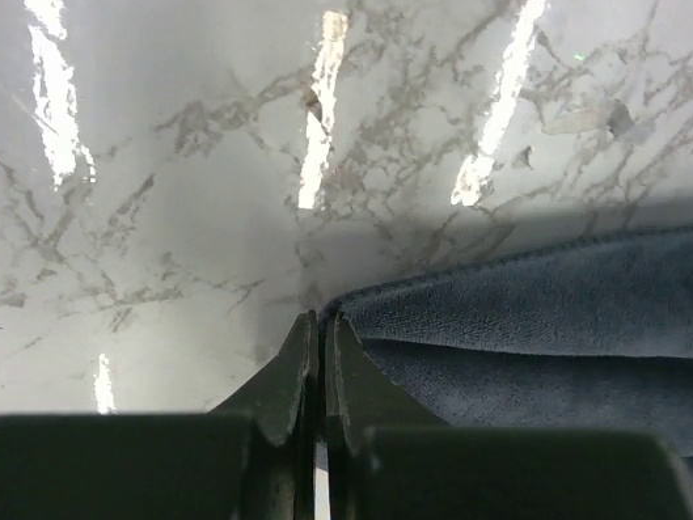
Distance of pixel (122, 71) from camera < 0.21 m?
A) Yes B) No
A
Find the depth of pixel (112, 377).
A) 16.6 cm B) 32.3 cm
A
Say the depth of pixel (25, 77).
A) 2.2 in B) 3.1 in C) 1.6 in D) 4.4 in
D
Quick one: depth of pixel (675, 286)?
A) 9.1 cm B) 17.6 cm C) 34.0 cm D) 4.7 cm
B
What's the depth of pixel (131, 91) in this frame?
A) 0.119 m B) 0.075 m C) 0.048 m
A
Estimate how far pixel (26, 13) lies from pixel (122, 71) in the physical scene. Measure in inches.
0.8 in
